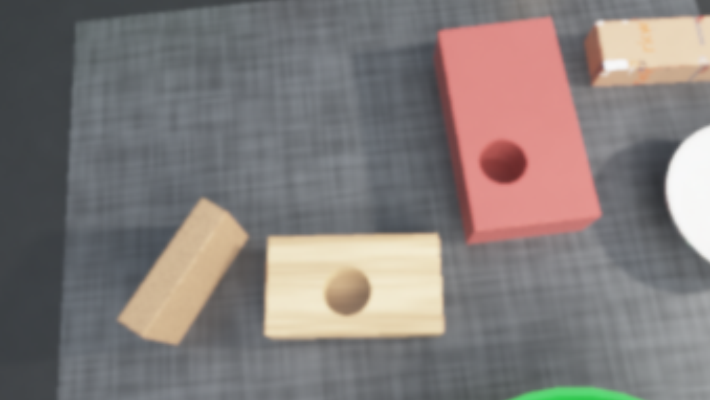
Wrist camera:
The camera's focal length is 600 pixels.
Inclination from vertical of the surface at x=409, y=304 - 90°
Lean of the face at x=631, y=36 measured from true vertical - 90°
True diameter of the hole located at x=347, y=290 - 2.6 cm
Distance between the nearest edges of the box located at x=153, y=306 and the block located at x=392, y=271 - 1.7 cm
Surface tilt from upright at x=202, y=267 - 1°
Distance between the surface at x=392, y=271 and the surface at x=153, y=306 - 12.3 cm
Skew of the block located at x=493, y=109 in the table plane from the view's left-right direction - 83°
